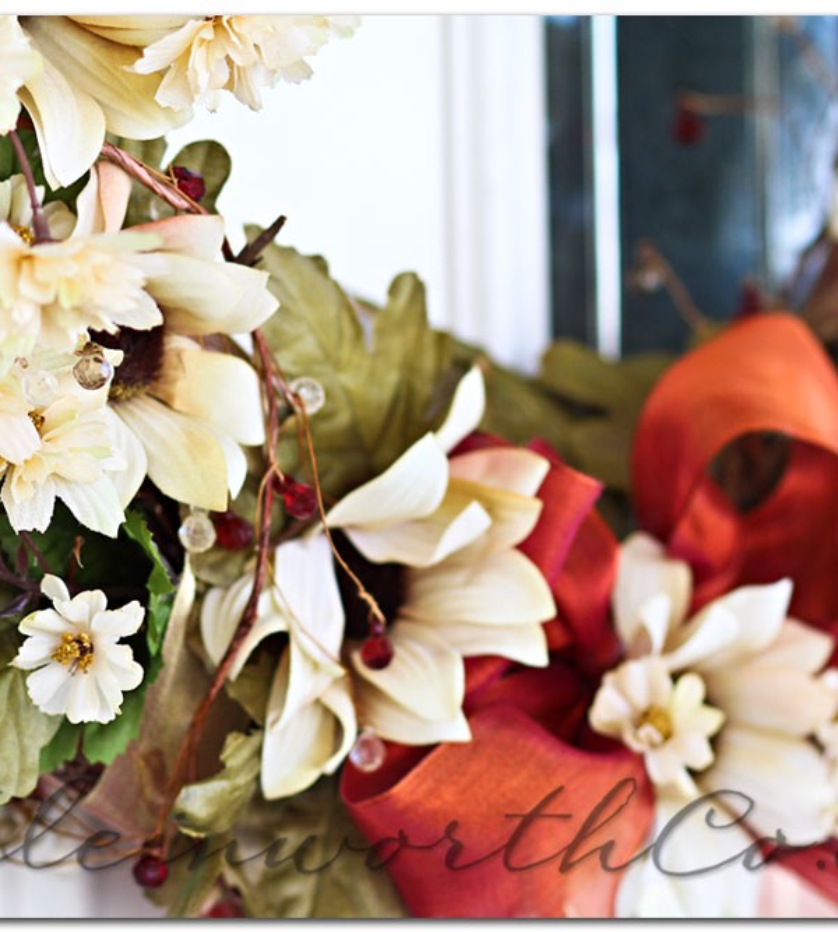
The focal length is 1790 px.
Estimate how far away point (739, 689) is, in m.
0.553
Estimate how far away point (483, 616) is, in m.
0.507
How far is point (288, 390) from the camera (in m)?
0.486
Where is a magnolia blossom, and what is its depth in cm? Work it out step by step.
Position in the image: (428, 621)
Edges: (264, 788), (528, 453)
Span in pixels = √((528 - 264)² + (788 - 453)²) = 427 px
Physical span ≈ 12.0 cm
Distance = focal length × physical span / span in pixels = 1790 × 12.0 / 427 = 50.3 cm
